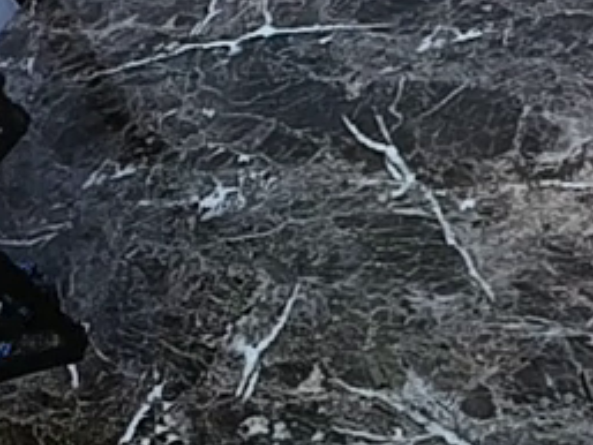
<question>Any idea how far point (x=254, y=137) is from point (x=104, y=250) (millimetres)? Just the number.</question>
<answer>121</answer>
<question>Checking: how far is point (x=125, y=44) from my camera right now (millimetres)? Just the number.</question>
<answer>655</answer>
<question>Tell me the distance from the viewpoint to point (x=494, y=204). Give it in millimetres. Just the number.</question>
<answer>409</answer>
